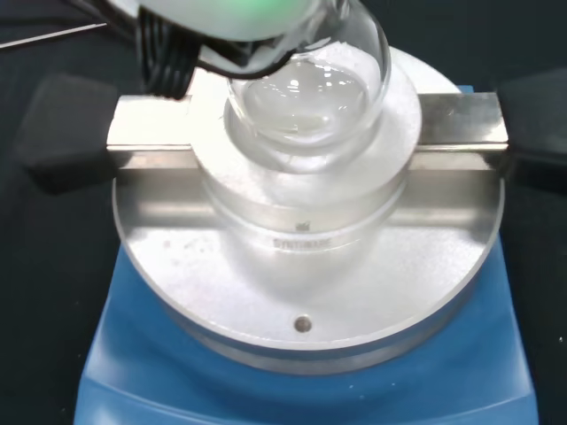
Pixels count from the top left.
Query: how far away is the surface at (x=539, y=211) from the camera in this shot
Result: It's about 298 mm away.
Query: Need the camera-distance difference: the surface at (x=422, y=44) minus the surface at (x=276, y=86).
Result: That's about 197 mm.
Query: Is the block at (x=301, y=266) less than 370 mm away from where the picture was taken?
Result: Yep
Query: What's the spatial distance between the block at (x=301, y=266) and the surface at (x=539, y=211)?
Result: My estimate is 178 mm.
Query: I'd like the distance from the camera to the surface at (x=316, y=161).
Result: The camera is 171 mm from the surface at (x=316, y=161).
Query: Distance from camera to the surface at (x=328, y=72): does it exceed 70 mm?
Result: Yep
